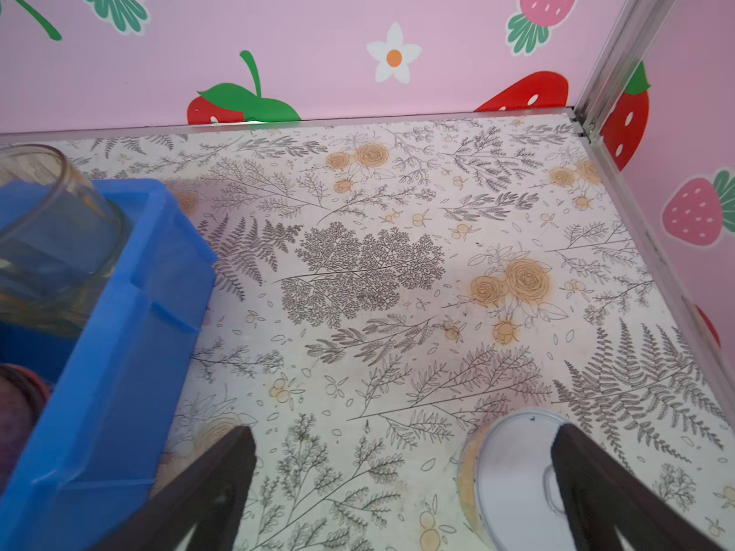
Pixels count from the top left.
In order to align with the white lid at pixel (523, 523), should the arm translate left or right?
right
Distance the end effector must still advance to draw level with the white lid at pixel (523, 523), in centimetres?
2.3 centimetres
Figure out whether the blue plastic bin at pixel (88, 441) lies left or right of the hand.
left
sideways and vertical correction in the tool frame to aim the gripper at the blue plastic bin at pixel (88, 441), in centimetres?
14.6 centimetres left, 4.6 centimetres down
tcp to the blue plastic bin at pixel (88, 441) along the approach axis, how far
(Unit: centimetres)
3.5 centimetres
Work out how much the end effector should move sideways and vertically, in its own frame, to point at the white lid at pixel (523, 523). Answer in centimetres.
6.2 centimetres right, 9.0 centimetres down
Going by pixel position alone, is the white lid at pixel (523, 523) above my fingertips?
no
